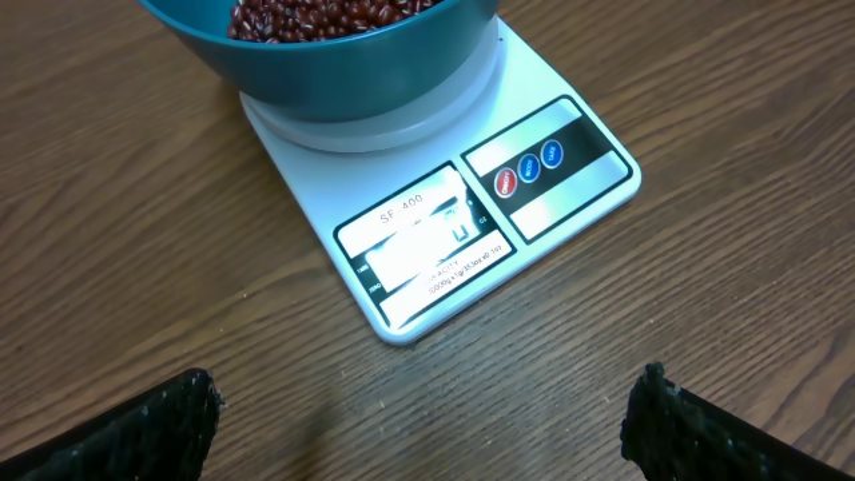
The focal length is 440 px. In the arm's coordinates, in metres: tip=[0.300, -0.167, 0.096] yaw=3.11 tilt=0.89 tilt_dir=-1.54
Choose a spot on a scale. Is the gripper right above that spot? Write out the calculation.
Scale: pixel (446, 187)
Going straight down, the gripper lands at: (442, 419)
Error right in the picture ≈ 0.003 m
Error up in the picture ≈ 0.103 m
Picture right, in the arm's axes = (cos(yaw), sin(yaw)) = (cos(3.11), sin(3.11)) = (-1.000, 0.032)
Picture up, in the arm's axes = (-sin(yaw), cos(yaw)) = (-0.032, -1.000)
Move = error right · picture right + error up · picture up = 0.003 · (-1.000, 0.032) + 0.103 · (-0.032, -1.000) = (-0.006, -0.103) m
Target = tip + move = (0.300, -0.167) + (-0.006, -0.103) = (0.294, -0.270) m
Distance to move = √((-0.006)² + (-0.103)²) = 0.103 m
Lined up (within 0.02 m)? 0.103 ≥ 0.02, so no
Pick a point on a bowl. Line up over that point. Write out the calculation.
Bowl: pixel (342, 79)
Going straight down, the gripper lands at: (442, 419)
Error right in the picture ≈ -0.034 m
Error up in the picture ≈ 0.112 m
Picture right, in the arm's axes = (cos(yaw), sin(yaw)) = (cos(3.11), sin(3.11)) = (-1.000, 0.032)
Picture up, in the arm's axes = (-sin(yaw), cos(yaw)) = (-0.032, -1.000)
Move = error right · picture right + error up · picture up = -0.034 · (-1.000, 0.032) + 0.112 · (-0.032, -1.000) = (0.030, -0.113) m
Target = tip + move = (0.300, -0.167) + (0.030, -0.113) = (0.330, -0.280) m
Distance to move = √(0.030² + (-0.113)²) = 0.117 m
Lined up before the move (within 0.02 m)? 0.117 ≥ 0.02, so no
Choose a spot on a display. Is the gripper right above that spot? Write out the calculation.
Display: pixel (420, 245)
Going straight down, the gripper lands at: (442, 419)
Error right in the picture ≈ -0.009 m
Error up in the picture ≈ 0.075 m
Picture right, in the arm's axes = (cos(yaw), sin(yaw)) = (cos(3.11), sin(3.11)) = (-1.000, 0.032)
Picture up, in the arm's axes = (-sin(yaw), cos(yaw)) = (-0.032, -1.000)
Move = error right · picture right + error up · picture up = -0.009 · (-1.000, 0.032) + 0.075 · (-0.032, -1.000) = (0.007, -0.075) m
Target = tip + move = (0.300, -0.167) + (0.007, -0.075) = (0.307, -0.242) m
Distance to move = √(0.007² + (-0.075)²) = 0.075 m
Lined up (within 0.02 m)? 0.075 ≥ 0.02, so no
